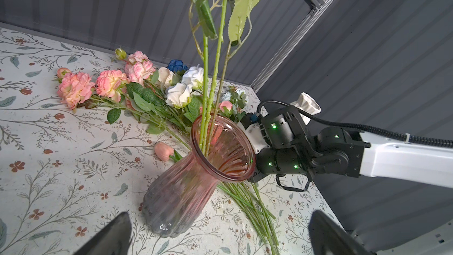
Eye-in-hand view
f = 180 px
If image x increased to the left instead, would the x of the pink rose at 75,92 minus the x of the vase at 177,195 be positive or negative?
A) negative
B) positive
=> B
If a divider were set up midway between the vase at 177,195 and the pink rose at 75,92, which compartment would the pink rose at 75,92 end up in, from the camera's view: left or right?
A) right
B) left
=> B
